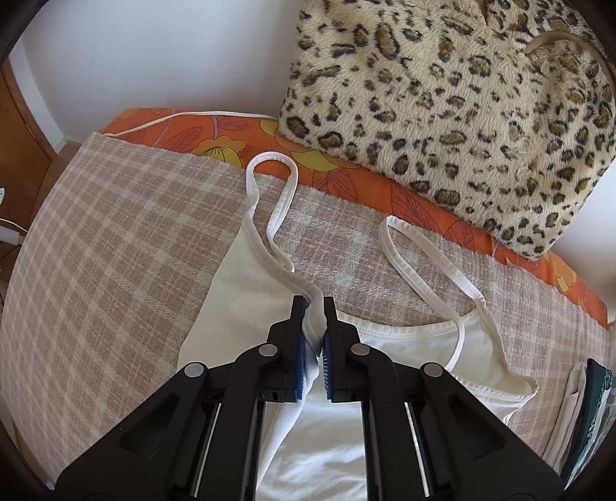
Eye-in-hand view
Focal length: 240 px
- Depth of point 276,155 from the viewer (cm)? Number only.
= 22.7
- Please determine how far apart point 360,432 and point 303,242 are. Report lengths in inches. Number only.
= 6.0
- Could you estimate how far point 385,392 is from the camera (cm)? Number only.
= 6.0
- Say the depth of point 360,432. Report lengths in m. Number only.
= 0.126
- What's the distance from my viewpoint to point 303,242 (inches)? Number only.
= 7.4
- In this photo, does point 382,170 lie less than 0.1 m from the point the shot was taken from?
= No
